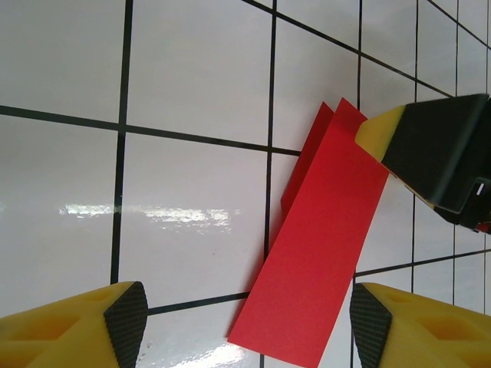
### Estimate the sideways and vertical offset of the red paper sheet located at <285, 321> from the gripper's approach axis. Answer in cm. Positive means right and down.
2.7, 10.8

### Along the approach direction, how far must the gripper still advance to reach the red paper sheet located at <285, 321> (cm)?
7.9

